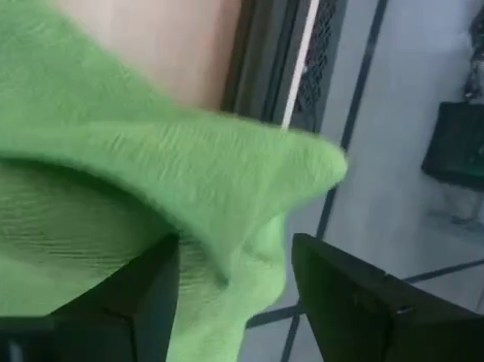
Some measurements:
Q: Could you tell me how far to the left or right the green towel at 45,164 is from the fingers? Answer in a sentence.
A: The side-to-side move that centers the gripper on the green towel at 45,164 is 57 millimeters to the left.
